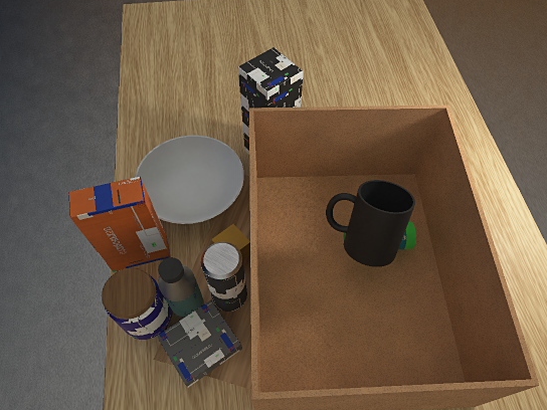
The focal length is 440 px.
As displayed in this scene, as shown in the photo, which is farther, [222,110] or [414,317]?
[222,110]

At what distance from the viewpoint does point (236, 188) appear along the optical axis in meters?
0.74

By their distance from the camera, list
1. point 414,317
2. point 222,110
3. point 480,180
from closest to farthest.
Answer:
point 414,317
point 480,180
point 222,110

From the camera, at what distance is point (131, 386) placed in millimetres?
605

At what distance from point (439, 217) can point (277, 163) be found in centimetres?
28.1

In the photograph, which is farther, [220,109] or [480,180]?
[220,109]

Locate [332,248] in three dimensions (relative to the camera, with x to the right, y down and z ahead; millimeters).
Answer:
(96, 72, 714)

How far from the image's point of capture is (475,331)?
1.876 feet

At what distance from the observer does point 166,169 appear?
2.576ft

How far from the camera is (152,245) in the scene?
0.66 meters

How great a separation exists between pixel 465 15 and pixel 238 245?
2.07m

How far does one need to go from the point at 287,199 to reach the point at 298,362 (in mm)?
276

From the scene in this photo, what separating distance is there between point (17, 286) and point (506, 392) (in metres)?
1.43

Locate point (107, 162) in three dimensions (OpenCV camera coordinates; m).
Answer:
(-0.629, -0.161, 1.687)

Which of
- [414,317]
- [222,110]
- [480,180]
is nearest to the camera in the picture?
[414,317]

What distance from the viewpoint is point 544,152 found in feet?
5.65

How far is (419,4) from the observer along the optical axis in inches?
41.99

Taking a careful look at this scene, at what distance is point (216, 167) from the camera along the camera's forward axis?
791 mm

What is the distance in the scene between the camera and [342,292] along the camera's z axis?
674mm

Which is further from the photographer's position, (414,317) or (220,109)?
(220,109)

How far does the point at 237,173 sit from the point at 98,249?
25.6cm

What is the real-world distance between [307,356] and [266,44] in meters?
0.68

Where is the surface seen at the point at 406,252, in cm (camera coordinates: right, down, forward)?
(21.8, 7.8, 71.0)
